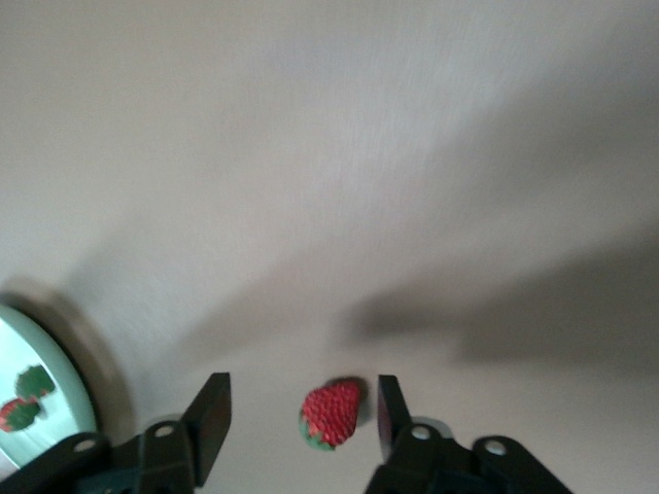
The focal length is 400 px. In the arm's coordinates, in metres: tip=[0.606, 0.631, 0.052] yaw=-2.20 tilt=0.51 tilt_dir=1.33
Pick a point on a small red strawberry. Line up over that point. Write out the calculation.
Small red strawberry: pixel (331, 409)
Where the gripper would land: (356, 334)
Error right in the picture ≈ -0.005 m
Error up in the picture ≈ -0.035 m
Picture right, in the arm's axes = (cos(yaw), sin(yaw)) = (cos(-2.20), sin(-2.20)) = (-0.589, -0.808)
Picture up, in the arm's axes = (-sin(yaw), cos(yaw)) = (0.808, -0.589)
Move = error right × picture right + error up × picture up = -0.005 × (-0.589, -0.808) + (-0.035) × (0.808, -0.589) = (-0.025, 0.025) m
Goal = tip + move = (0.606, 0.631) + (-0.025, 0.025) = (0.581, 0.656) m
Distance to move = √((-0.025)² + 0.025²) = 0.035 m
Lined up already (within 0.02 m)? 0.035 ≥ 0.02, so no
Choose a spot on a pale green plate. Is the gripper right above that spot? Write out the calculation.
Pale green plate: pixel (33, 442)
Where the gripper would land: (356, 334)
Error right in the picture ≈ -0.340 m
Error up in the picture ≈ -0.193 m
Picture right, in the arm's axes = (cos(yaw), sin(yaw)) = (cos(-2.20), sin(-2.20)) = (-0.589, -0.808)
Picture up, in the arm's axes = (-sin(yaw), cos(yaw)) = (0.808, -0.589)
Move = error right × picture right + error up × picture up = -0.340 × (-0.589, -0.808) + (-0.193) × (0.808, -0.589) = (0.044, 0.388) m
Goal = tip + move = (0.606, 0.631) + (0.044, 0.388) = (0.650, 1.019) m
Distance to move = √(0.044² + 0.388²) = 0.390 m
Lined up (within 0.02 m)? 0.390 ≥ 0.02, so no
